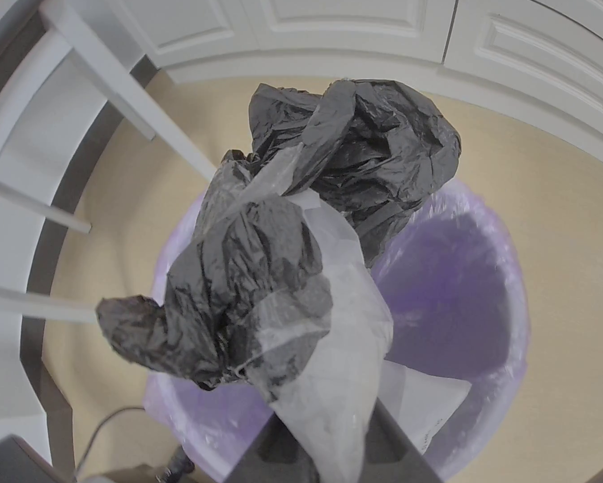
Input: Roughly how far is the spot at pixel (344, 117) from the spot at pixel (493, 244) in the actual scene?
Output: about 107 millimetres
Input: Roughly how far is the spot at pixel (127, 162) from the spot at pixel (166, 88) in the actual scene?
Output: about 315 millimetres
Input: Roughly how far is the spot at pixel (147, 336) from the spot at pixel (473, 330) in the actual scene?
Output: about 161 millimetres
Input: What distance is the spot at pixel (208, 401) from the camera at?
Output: about 134 millimetres
